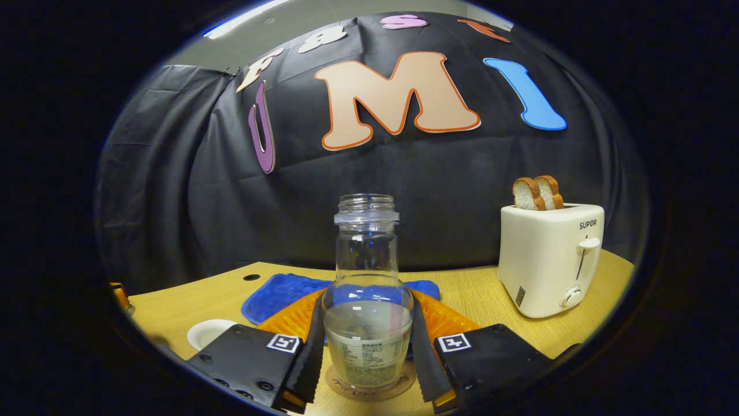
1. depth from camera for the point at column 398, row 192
40.1 cm.
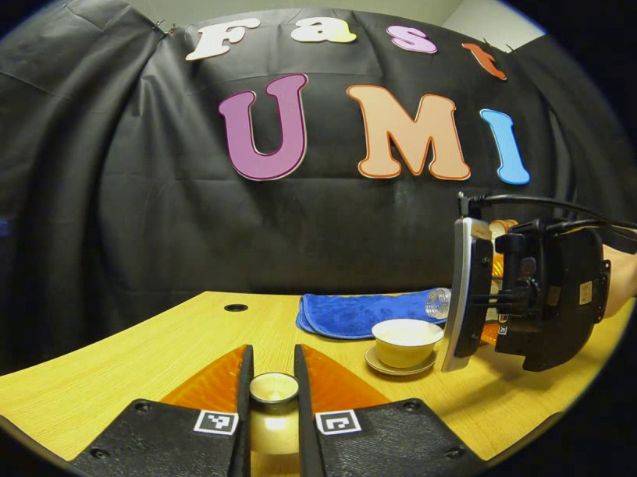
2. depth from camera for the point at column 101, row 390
12.8 cm.
